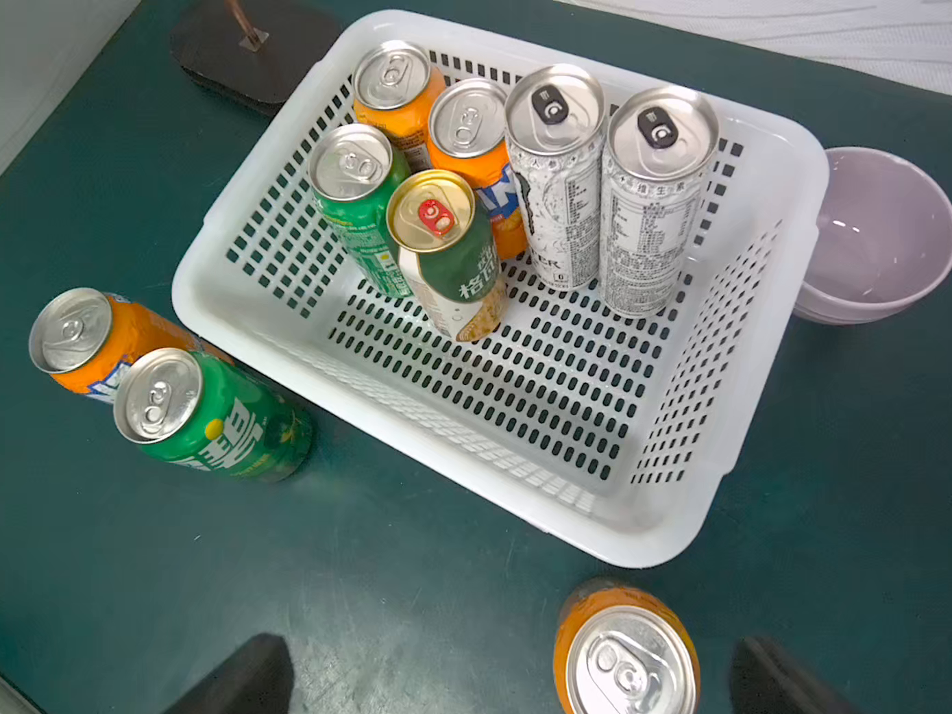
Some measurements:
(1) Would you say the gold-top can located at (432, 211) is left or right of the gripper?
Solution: Left
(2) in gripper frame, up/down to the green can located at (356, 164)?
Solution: 0.083 m up
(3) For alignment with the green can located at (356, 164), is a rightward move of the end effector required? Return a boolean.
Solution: False
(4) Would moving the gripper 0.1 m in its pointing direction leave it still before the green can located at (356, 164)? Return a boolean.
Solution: True
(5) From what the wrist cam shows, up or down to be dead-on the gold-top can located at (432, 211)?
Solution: Up
